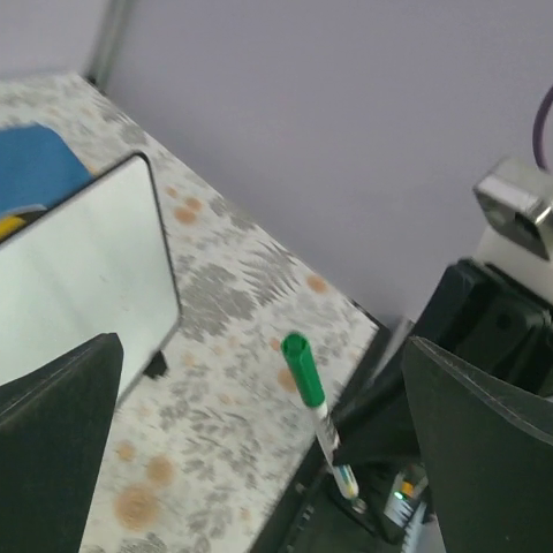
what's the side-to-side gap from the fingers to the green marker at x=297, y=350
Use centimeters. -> It comes to 1.3 cm to the right.
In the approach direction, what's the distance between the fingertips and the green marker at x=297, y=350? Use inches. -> Something like 1.2 in.
